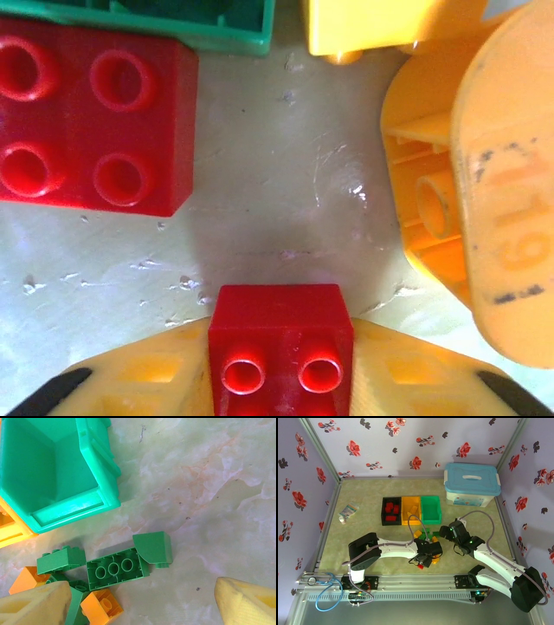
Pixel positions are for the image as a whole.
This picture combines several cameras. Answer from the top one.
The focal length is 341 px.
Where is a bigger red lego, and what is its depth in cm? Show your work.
Pixel: (90, 112)
Edge pixels: (85, 208), (103, 30)
Span in pixels = sqrt((103 - 85)^2 + (208 - 30)^2) = 179 px
Physical span ≈ 3.0 cm
Depth = focal length * physical span / span in pixels = 341 * 3.0 / 179 = 5.7 cm
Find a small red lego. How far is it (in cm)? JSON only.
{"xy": [279, 342], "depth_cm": 7.4}
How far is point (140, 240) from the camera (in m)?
0.086
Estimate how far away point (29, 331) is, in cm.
9.3
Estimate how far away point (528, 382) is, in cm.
10.3
